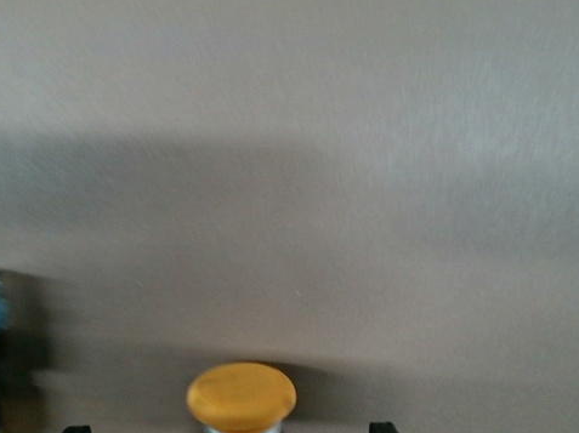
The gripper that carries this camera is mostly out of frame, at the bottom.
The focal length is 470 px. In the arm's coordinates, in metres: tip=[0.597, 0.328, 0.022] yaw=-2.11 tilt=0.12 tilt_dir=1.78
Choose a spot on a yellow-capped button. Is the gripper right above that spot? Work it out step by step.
Yellow-capped button: at (239, 399)
Going straight down, the gripper lands at: (231, 432)
Error right in the image ≈ 0.003 m
Error up in the image ≈ 0.012 m
Image right, in the arm's axes = (cos(yaw), sin(yaw)) = (cos(-2.11), sin(-2.11)) = (-0.513, -0.858)
Image up, in the arm's axes = (-sin(yaw), cos(yaw)) = (0.858, -0.513)
Move = error right * image right + error up * image up = 0.003 * (-0.513, -0.858) + 0.012 * (0.858, -0.513) = (0.009, -0.009) m
Goal = tip + move = (0.597, 0.328) + (0.009, -0.009) = (0.606, 0.319) m
Length of the move = sqrt(0.009^2 + (-0.009)^2) = 0.013 m
Lined up (within 0.02 m)? 0.013 < 0.02, so yes
